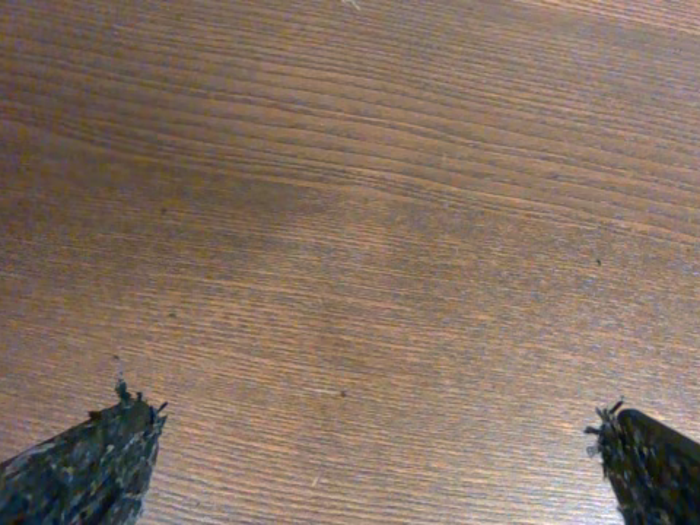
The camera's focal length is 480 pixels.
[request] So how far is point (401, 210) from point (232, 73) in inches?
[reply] Roughly 3.7 inches in a straight line.
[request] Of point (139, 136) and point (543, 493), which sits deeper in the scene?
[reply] Farther: point (139, 136)
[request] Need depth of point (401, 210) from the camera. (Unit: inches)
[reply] Somewhere near 7.8 inches.
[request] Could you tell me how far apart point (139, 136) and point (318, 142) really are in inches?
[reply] I get 2.9 inches.
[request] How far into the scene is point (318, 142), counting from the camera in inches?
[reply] Point (318, 142) sits about 8.0 inches away.
